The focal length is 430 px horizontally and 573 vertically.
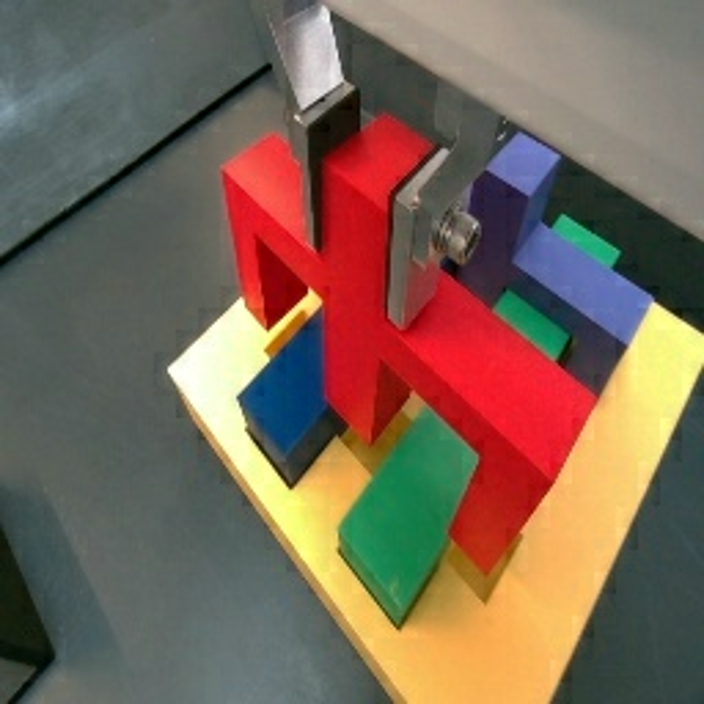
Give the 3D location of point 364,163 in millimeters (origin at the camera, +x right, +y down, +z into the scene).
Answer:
(6, -43, 130)

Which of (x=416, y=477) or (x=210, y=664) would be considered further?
(x=210, y=664)

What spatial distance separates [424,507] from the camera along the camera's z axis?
0.188 metres

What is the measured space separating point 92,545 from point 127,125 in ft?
1.015

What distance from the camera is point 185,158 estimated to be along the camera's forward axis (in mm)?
433

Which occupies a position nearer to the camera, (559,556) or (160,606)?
(559,556)

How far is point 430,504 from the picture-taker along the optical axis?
188 mm

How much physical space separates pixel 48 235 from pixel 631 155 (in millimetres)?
463

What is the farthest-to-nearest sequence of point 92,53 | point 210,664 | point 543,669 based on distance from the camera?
point 92,53, point 210,664, point 543,669

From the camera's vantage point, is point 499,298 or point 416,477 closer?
point 416,477

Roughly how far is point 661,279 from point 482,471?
0.277 meters

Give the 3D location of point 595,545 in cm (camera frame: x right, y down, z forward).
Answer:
(12.0, 7.0, 20.3)

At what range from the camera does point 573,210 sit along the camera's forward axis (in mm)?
351

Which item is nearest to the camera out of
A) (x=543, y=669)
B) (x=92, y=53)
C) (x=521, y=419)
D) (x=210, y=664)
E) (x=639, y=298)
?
(x=521, y=419)

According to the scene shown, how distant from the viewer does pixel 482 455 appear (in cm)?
13.6

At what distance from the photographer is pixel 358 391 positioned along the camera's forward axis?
179 mm

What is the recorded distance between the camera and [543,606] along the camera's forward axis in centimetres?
19.3

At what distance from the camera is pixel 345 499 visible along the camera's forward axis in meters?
0.219

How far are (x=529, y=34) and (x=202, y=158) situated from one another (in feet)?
1.377

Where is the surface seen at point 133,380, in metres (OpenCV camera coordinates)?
(-0.158, 0.017, 0.321)

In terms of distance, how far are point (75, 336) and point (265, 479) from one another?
0.712 feet

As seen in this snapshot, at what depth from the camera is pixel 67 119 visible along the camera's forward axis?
1.312 feet
